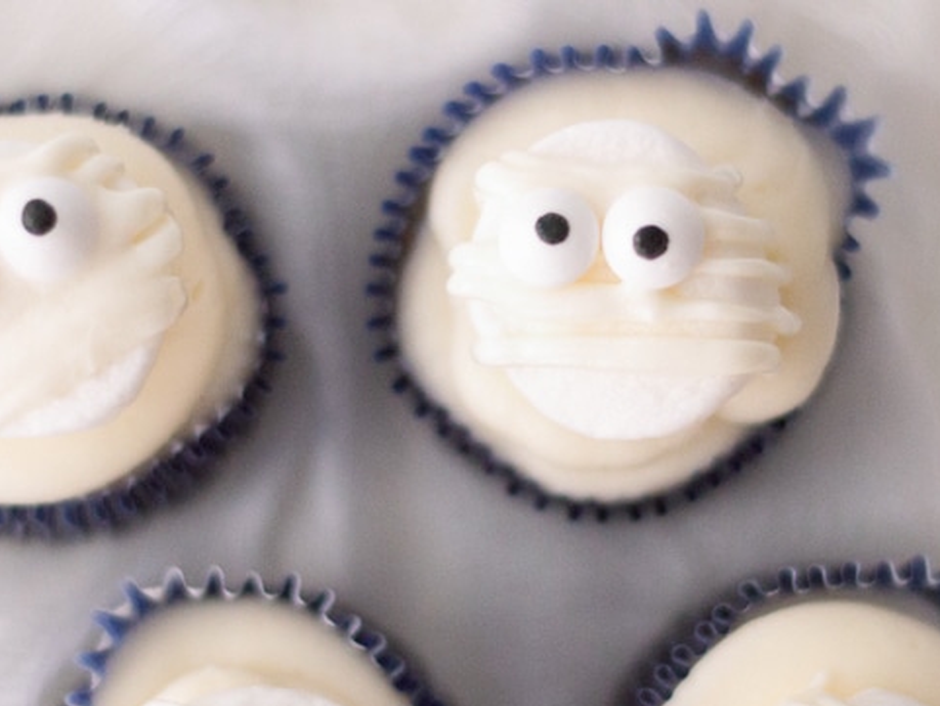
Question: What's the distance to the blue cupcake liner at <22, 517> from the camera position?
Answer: Its depth is about 318 mm.

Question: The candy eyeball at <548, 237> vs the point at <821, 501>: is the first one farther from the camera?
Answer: no

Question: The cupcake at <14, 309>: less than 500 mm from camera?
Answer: yes

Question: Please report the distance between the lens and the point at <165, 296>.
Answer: Somewhere near 278 mm.

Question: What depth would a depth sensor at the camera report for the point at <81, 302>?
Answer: Estimated at 273 mm.

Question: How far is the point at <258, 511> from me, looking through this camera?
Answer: The point at <258, 511> sits about 339 mm away.

